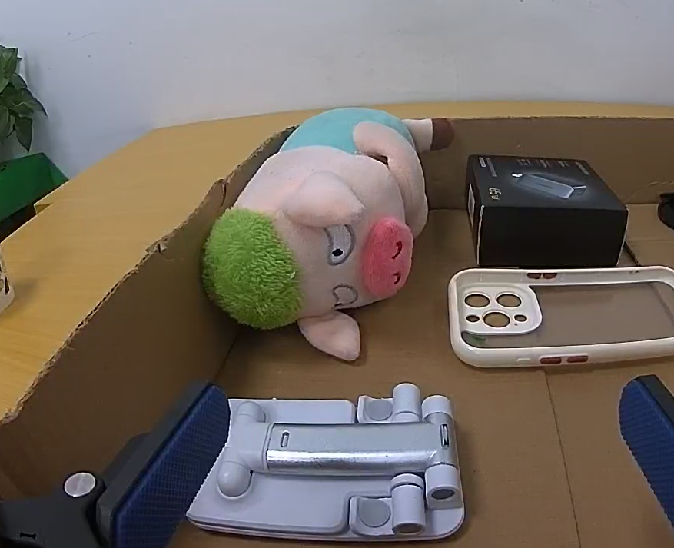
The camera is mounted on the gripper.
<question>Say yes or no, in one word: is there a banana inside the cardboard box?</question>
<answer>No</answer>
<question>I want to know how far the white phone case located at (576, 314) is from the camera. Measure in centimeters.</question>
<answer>Roughly 24 cm.</answer>
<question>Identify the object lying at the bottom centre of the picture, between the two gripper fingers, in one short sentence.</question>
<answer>It is a grey and silver folding stand.</answer>
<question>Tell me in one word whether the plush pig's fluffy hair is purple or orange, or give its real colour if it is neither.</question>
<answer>Green</answer>
